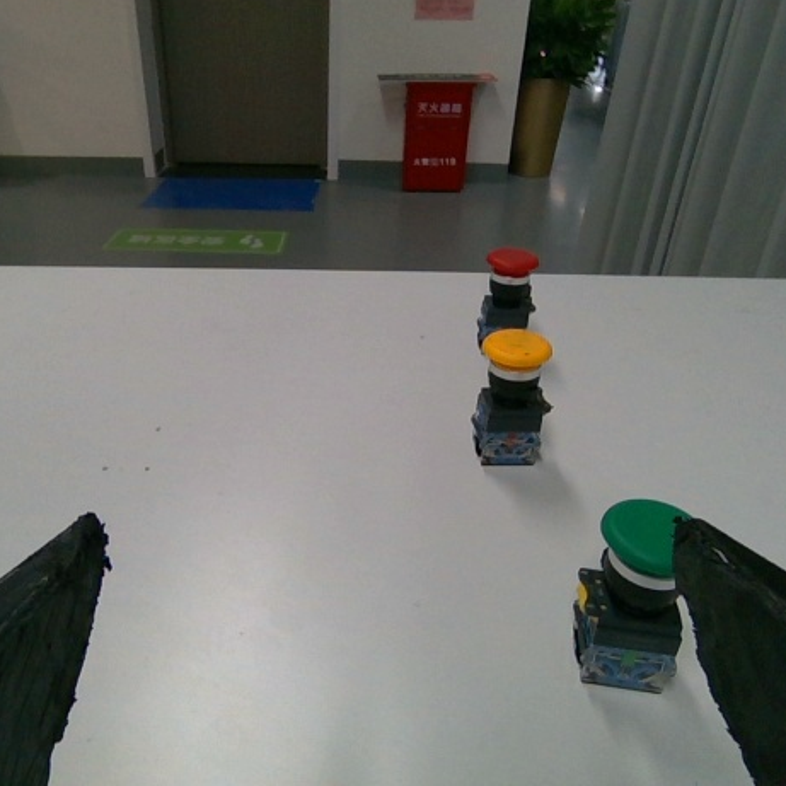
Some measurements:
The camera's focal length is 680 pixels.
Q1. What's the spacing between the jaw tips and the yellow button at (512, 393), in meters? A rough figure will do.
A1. 0.29

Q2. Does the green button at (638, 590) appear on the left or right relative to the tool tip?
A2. right

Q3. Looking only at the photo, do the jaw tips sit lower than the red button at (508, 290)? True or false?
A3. True.

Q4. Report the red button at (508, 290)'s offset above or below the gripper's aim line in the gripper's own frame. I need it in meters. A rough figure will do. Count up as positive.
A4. -0.12

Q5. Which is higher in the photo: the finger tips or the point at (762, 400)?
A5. The point at (762, 400).

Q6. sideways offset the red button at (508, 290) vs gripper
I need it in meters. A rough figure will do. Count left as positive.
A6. -0.13

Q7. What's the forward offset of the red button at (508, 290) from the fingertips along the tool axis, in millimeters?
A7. 384

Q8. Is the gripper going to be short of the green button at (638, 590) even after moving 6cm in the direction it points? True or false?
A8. True.

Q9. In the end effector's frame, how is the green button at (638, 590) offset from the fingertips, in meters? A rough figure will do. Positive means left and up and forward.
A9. [-0.10, -0.11, 0.09]

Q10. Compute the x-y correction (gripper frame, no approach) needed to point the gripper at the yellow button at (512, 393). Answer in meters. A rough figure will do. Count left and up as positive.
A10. [-0.09, -0.12]

